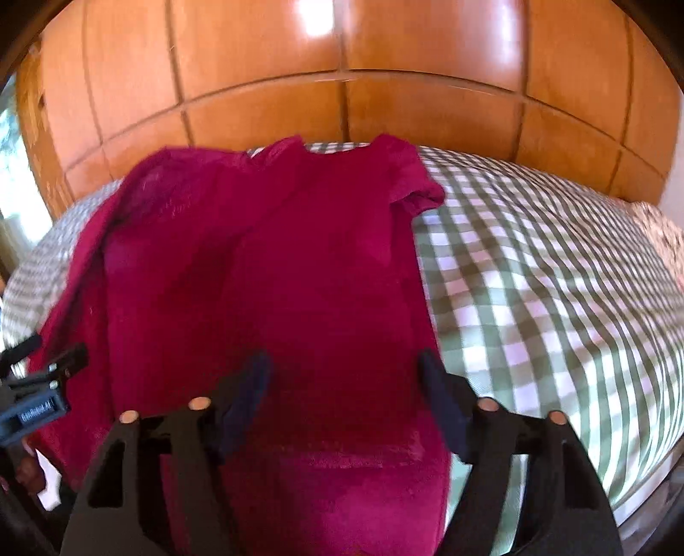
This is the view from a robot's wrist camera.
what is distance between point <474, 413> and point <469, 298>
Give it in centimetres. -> roughly 10.5 centimetres
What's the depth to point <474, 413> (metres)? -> Looks like 0.069 metres.
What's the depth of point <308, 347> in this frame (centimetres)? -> 11.9 centimetres, roughly.
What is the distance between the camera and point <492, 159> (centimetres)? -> Roughly 41.3 centimetres.
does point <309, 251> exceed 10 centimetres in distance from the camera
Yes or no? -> yes
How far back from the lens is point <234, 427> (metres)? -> About 0.073 metres from the camera.
